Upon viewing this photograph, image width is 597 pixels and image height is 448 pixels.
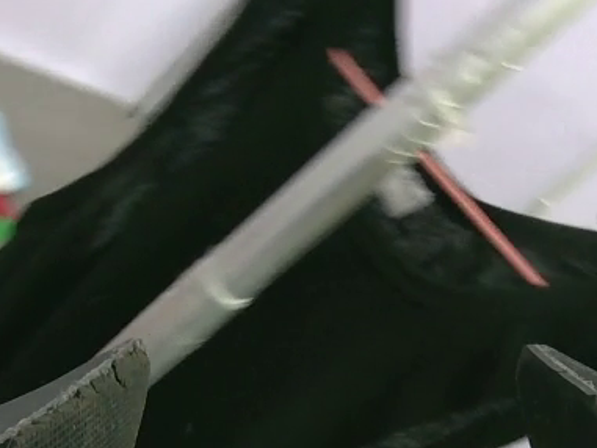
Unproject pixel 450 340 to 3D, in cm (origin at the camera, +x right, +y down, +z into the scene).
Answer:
(6.2, 4.7, 24.2)

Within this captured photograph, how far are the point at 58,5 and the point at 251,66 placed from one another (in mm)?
688

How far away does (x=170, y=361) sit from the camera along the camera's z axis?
25.5cm

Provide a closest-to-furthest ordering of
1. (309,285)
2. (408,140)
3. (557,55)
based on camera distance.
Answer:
(408,140) < (309,285) < (557,55)

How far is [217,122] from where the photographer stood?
0.934 ft

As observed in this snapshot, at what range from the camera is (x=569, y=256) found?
0.24 metres

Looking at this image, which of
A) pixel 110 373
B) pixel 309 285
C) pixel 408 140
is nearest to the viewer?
pixel 110 373

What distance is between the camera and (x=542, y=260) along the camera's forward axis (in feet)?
0.81

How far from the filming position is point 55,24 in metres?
0.88

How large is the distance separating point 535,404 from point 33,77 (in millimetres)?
873

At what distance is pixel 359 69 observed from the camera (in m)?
0.27

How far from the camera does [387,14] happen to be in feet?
0.87

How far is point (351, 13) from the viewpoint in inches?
10.52

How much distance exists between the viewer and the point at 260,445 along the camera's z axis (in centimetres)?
26.2

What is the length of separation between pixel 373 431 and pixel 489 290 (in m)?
0.08

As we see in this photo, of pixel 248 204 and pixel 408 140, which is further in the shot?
pixel 248 204

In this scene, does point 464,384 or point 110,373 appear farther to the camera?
point 464,384

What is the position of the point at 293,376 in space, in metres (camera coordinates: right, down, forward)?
(-0.002, 0.066, 0.262)

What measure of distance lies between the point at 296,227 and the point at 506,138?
2.266ft

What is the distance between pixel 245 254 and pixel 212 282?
0.057ft

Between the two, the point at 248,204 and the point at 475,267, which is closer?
the point at 475,267

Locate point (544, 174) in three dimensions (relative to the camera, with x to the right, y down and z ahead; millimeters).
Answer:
(336, -68, 821)

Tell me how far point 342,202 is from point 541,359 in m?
0.11
